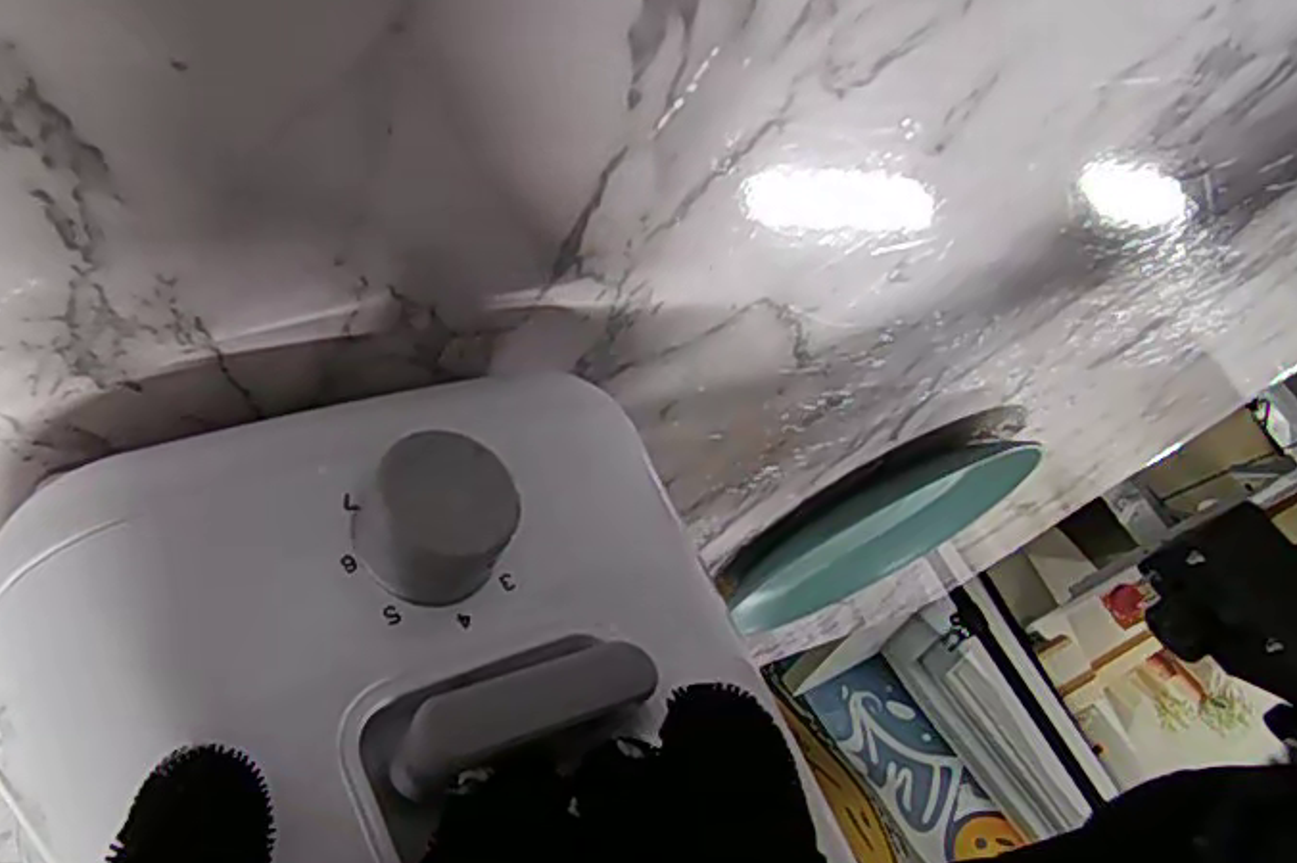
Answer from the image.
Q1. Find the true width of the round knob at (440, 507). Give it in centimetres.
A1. About 2.3 centimetres, judging by the image.

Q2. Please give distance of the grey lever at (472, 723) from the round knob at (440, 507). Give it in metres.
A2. I'd say 0.034 metres.

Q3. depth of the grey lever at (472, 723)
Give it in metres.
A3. Around 0.162 metres.

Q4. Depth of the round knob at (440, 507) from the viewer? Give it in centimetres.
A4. Roughly 16.5 centimetres.

